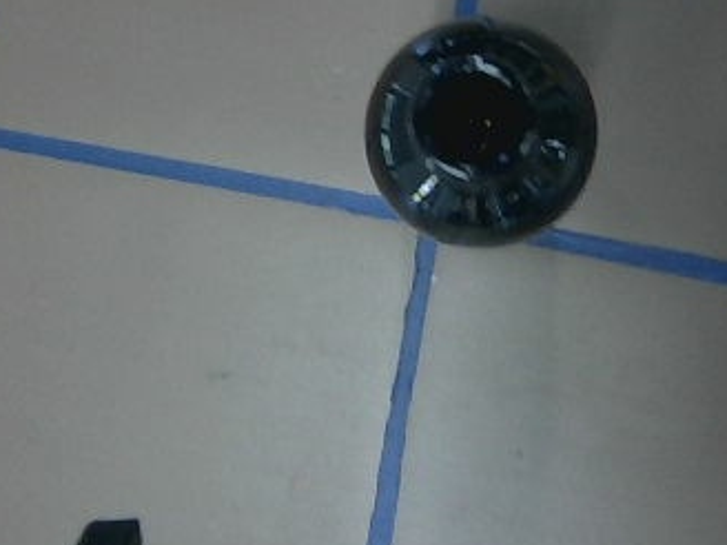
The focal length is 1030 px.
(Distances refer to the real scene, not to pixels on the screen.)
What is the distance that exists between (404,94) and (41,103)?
24.8 centimetres

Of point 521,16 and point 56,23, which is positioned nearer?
point 521,16

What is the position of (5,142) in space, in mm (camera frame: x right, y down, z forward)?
(-173, -63, 492)

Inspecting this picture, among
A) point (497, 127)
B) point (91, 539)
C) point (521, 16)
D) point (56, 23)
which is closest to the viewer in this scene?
point (91, 539)

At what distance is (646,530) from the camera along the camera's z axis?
470 mm

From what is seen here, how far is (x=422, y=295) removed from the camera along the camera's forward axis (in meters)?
0.473

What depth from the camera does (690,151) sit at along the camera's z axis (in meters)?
0.449

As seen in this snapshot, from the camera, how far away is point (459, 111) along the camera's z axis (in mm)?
303

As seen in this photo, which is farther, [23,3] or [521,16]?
[23,3]

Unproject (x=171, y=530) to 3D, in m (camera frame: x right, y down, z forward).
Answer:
(-0.091, 0.122, 0.502)

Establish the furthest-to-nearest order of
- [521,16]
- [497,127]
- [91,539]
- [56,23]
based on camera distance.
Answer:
[56,23] → [521,16] → [497,127] → [91,539]

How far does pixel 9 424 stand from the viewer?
0.507m

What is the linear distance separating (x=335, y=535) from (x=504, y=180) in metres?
0.244

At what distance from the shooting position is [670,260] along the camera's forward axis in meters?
0.455

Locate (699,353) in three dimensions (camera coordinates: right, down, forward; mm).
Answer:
(149, 35, 458)

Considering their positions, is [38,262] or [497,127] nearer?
[497,127]

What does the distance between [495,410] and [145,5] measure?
0.249 metres

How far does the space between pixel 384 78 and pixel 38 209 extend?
9.65 inches

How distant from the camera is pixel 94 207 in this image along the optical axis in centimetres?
49.0

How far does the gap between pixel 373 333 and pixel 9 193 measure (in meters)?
0.188

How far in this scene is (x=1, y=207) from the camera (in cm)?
49.6

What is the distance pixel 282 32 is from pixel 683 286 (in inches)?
8.47

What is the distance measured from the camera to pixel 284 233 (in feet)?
1.571
